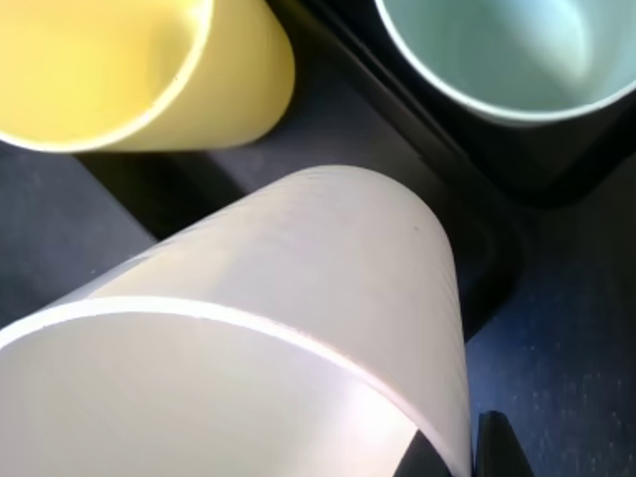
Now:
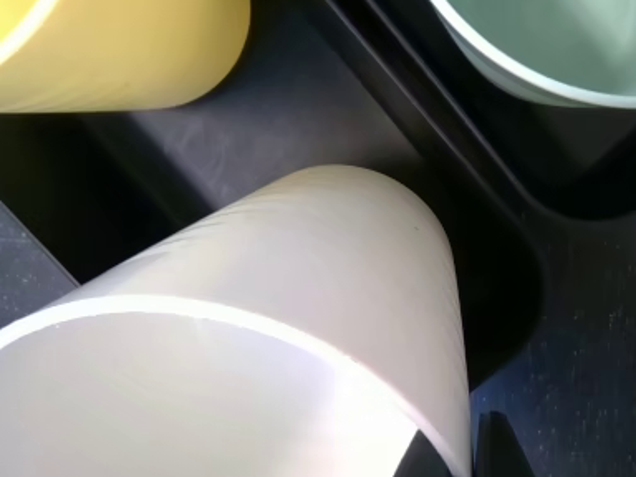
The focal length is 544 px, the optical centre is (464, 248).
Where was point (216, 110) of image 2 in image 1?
[273, 145]
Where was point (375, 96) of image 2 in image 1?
[391, 129]
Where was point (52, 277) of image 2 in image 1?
hidden
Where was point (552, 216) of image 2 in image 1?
[534, 214]
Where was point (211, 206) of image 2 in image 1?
hidden
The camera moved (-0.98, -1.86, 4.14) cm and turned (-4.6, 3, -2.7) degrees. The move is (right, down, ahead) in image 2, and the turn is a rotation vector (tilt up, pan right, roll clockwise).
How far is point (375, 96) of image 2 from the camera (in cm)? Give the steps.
Match in image 1: (391, 129)
Lens distortion: small
Corrected for the turn = (391, 129) rotated by (4.6, -3, 2.7) degrees = (367, 77)
Shift in y = 77 − 96 = -19 px
Pixels from centre = 77 − 248 = -171 px
Depth = (focal length × move down − pixels from centre × move ahead) ÷ shift = (544 × (-1.86) − (-171) × 4.14) ÷ (-19) = (-1011.84 − (-707.94)) ÷ (-19) = -303.9 ÷ (-19) = 16.0 cm
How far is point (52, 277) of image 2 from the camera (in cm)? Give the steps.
Match in image 1: hidden, so can't triangulate
Depth by eye ≈ 16.1 cm
